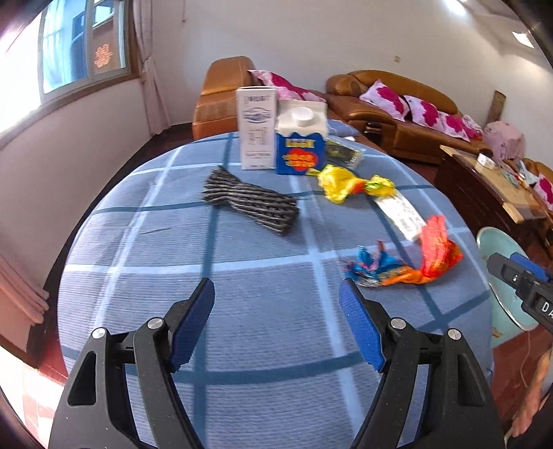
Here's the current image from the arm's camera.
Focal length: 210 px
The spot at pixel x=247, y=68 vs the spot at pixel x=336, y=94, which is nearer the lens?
the spot at pixel x=247, y=68
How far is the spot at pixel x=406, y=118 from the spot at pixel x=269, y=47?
1691 mm
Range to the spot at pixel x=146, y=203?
265 mm
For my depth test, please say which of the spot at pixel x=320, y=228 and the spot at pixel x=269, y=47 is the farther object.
the spot at pixel x=269, y=47
